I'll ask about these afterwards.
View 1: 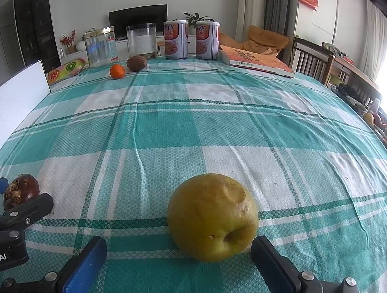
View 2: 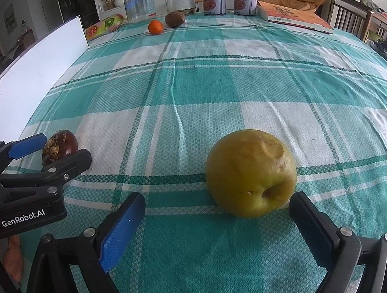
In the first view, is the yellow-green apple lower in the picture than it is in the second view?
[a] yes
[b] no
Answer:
a
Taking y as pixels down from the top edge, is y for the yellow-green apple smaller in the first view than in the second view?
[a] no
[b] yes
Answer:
a
